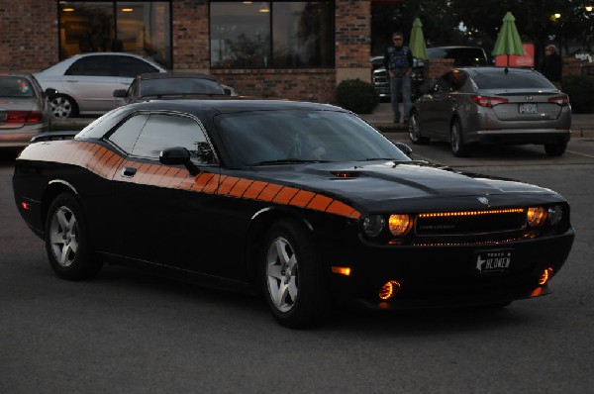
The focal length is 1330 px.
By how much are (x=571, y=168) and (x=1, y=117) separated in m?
8.56

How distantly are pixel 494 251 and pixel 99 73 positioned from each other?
21.6 meters

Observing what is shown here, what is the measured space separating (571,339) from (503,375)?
3.51 feet

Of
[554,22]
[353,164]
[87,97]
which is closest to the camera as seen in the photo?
[353,164]

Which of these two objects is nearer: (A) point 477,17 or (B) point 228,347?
(B) point 228,347

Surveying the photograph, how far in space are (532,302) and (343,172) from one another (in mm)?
1606

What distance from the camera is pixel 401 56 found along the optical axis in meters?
26.3

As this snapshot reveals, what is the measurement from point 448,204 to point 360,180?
64 cm

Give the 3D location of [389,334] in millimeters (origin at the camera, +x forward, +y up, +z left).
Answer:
(7570, -779, -526)

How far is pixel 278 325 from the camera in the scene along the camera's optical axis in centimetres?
782

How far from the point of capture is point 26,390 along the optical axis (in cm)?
624

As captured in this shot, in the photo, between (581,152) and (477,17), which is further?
(477,17)

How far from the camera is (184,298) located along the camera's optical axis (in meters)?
8.90

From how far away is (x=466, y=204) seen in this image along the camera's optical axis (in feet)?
24.5

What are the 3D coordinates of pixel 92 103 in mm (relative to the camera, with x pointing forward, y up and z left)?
(28141, 1977, 4320)

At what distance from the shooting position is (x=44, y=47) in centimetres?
3197

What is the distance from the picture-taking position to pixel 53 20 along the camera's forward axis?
32.1 meters

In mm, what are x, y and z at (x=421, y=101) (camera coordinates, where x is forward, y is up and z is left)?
(23844, 1710, -2225)

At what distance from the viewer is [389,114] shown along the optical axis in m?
29.8

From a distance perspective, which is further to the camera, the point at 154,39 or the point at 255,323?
the point at 154,39

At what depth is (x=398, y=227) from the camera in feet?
24.1

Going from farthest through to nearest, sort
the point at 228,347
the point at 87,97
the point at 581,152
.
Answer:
the point at 87,97 → the point at 581,152 → the point at 228,347

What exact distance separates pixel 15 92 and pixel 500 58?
1572 cm
